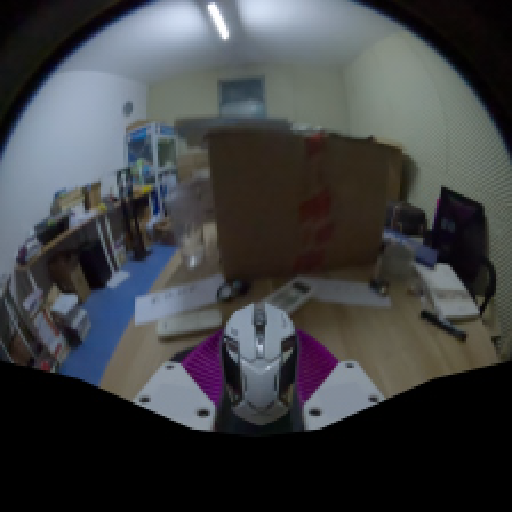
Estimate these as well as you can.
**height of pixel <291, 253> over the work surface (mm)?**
58

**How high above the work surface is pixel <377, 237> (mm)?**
76

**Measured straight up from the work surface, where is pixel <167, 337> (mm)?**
0

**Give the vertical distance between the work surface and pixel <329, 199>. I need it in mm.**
174

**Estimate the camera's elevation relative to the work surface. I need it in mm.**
256

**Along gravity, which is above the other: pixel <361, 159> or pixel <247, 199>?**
pixel <361, 159>

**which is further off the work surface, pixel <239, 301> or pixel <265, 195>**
pixel <265, 195>

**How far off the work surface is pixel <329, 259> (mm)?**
31

